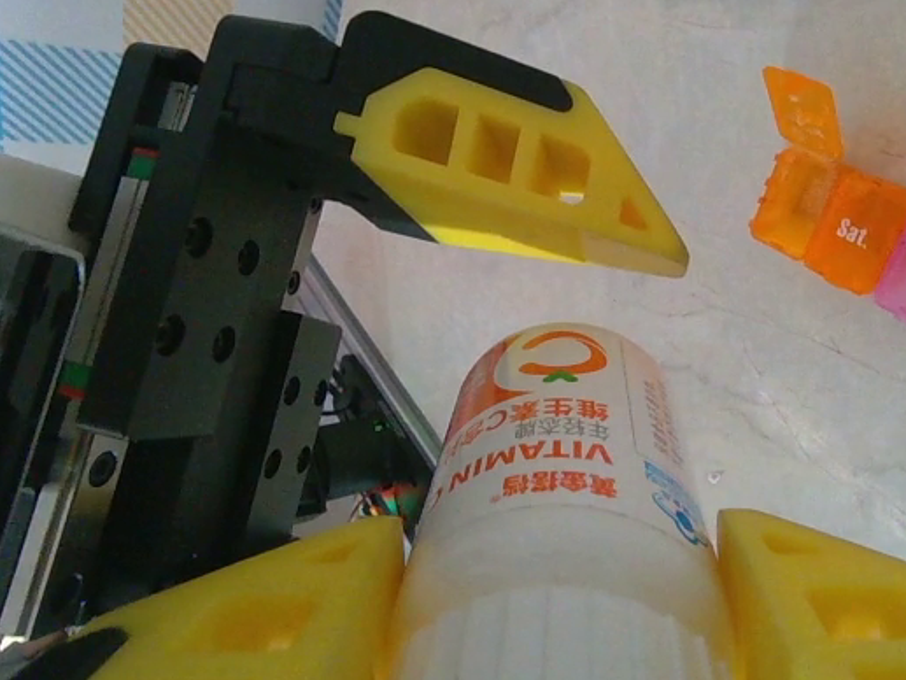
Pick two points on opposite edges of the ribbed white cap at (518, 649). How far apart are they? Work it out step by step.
Physical size ≈ 3.2 cm
Endpoints: (403, 649), (708, 649)
Apparent size = 708 - 403 = 305 px
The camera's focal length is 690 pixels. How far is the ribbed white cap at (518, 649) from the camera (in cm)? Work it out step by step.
Depth = focal length * physical size / apparent size = 690 * 3.2 / 305 = 7.2 cm
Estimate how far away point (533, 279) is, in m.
0.433
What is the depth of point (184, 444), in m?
0.122
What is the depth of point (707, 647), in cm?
7.3
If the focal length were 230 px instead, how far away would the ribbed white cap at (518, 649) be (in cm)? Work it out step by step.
Depth = focal length * physical size / apparent size = 230 * 3.2 / 305 = 2.4 cm
